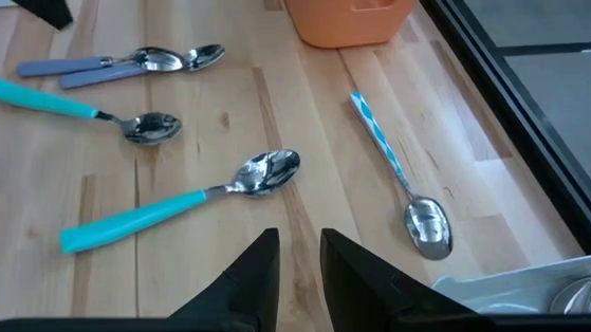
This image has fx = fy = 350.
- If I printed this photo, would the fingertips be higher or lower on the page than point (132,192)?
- In the photo, the fingertips appear lower than point (132,192).
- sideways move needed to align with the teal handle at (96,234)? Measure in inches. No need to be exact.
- I'd say 6 inches left.
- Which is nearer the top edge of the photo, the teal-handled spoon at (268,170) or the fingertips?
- The teal-handled spoon at (268,170) is nearer the top of the photo than the fingertips.
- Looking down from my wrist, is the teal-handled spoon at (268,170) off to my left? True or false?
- true
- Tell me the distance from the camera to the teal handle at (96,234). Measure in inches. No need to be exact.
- It's roughly 10 inches from the lens.
